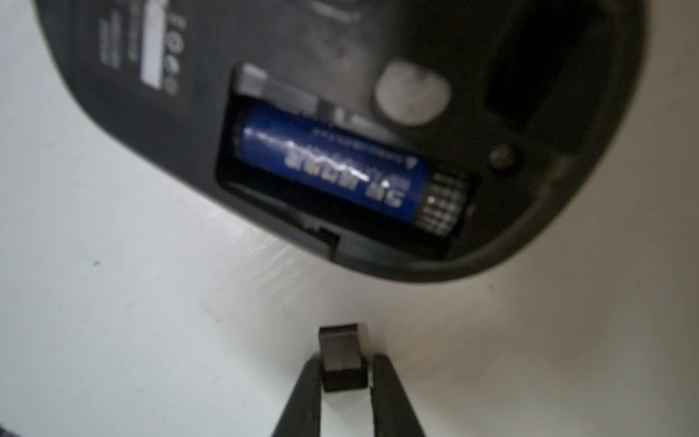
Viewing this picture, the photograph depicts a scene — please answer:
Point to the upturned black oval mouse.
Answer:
[324,60]

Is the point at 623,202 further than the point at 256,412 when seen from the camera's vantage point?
No

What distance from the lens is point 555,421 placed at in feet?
0.373

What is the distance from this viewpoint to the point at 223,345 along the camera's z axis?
3.79 inches

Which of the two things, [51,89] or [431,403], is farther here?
[431,403]

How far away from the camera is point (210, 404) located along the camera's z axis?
0.343 feet

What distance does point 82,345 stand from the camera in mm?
94

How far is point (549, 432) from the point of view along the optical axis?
11.6 centimetres

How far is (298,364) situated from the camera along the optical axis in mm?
100

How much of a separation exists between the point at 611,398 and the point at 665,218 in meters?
0.064

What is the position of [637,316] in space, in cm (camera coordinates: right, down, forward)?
(9.0, 2.8, 9.8)

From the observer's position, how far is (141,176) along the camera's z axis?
0.075 metres

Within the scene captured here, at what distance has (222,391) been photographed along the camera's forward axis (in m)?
0.103

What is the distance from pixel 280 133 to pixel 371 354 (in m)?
0.073

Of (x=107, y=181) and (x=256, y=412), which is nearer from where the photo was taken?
(x=107, y=181)

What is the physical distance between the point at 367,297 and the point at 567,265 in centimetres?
5.9

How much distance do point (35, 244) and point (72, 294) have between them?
0.65 inches

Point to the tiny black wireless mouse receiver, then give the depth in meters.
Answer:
(340,352), 0.095 meters

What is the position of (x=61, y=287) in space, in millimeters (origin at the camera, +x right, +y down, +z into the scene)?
(-86, 19, 86)
